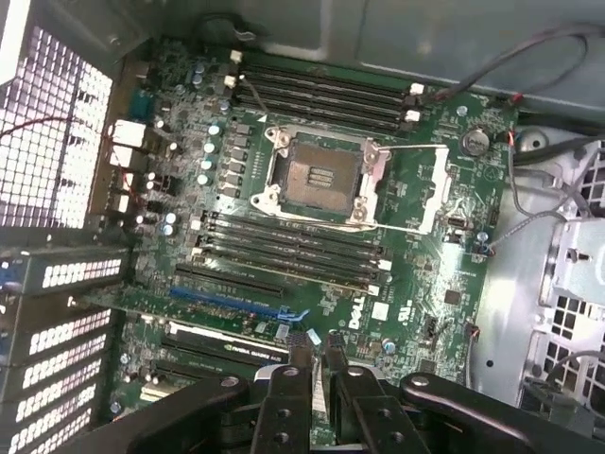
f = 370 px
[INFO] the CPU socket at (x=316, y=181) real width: 3.4 inches
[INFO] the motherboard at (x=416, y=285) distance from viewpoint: 11.6 inches
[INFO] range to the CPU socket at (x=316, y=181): 11.8 inches
